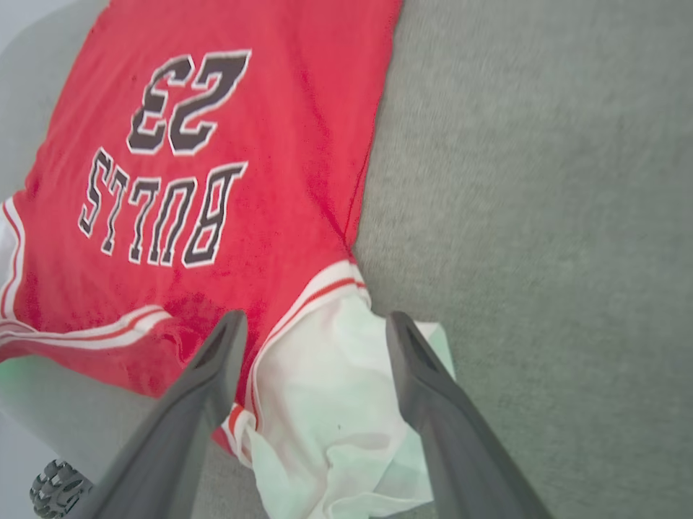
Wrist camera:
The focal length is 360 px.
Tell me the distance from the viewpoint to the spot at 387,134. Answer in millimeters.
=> The camera is 186 millimeters from the spot at 387,134.
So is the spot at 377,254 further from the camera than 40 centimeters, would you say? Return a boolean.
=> False
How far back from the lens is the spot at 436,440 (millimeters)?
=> About 71 millimeters from the camera.
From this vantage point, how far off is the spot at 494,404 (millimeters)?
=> 152 millimeters from the camera.
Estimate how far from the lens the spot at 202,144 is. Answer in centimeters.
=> Around 22.8 centimeters.
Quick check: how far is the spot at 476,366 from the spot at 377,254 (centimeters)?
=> It's about 6.5 centimeters.
